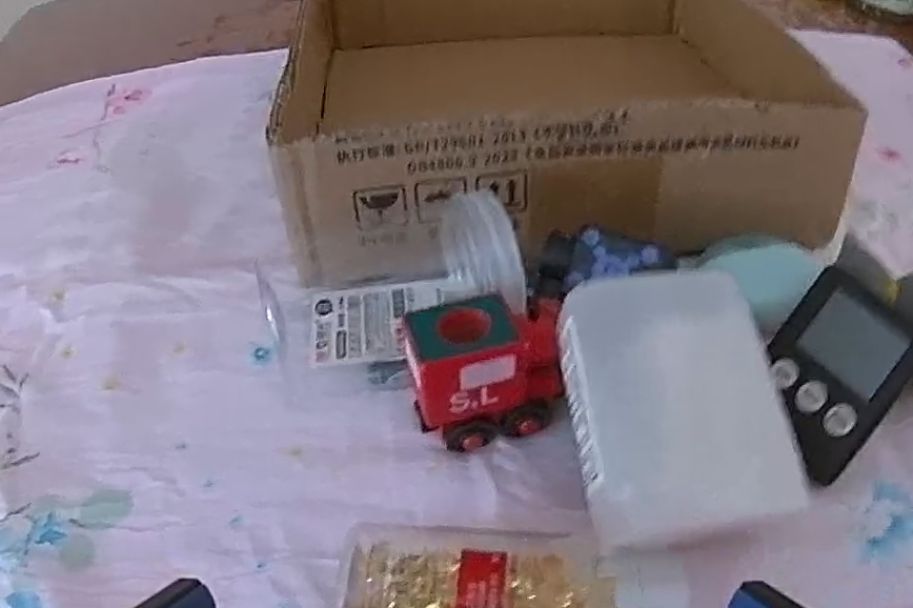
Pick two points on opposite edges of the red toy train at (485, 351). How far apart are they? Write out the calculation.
Physical size ≈ 4.8 cm
Edges: (475, 298), (501, 431)
Size in the image = √((501 − 475)² + (431 − 298)²) = 136 px
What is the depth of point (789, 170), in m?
0.309
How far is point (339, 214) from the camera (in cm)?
30.0
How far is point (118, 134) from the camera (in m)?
0.439
